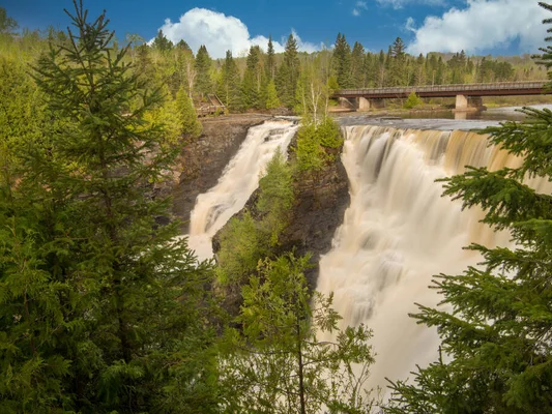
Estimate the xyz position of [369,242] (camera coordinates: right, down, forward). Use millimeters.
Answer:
(5397, 2061, 21534)

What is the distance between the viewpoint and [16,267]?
13.5 ft

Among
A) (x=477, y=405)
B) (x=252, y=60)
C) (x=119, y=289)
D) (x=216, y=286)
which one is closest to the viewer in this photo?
(x=477, y=405)

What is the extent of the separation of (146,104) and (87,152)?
117cm

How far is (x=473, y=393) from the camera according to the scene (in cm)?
475

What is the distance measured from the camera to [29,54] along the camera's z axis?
56923 mm

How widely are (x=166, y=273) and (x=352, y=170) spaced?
21965 millimetres

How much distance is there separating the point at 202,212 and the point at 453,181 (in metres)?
27.2

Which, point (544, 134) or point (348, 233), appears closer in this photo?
point (544, 134)

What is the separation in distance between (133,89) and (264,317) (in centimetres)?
392

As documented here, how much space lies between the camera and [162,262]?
19.9ft

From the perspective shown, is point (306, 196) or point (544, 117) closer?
point (544, 117)

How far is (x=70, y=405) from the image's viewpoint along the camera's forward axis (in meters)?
4.77

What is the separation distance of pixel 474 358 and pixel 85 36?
6872 millimetres

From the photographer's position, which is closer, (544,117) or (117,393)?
(544,117)

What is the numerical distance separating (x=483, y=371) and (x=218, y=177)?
3061 centimetres

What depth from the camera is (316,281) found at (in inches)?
822

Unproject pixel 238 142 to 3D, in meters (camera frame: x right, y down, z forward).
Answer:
(-3.66, -6.40, 37.07)

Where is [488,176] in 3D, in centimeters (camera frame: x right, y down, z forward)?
(252, -36, 439)

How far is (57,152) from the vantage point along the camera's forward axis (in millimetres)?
5740

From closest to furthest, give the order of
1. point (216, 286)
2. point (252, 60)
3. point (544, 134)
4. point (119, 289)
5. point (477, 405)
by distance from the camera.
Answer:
point (544, 134)
point (477, 405)
point (119, 289)
point (216, 286)
point (252, 60)

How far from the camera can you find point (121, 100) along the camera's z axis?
5658mm

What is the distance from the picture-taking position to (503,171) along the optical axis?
449 centimetres
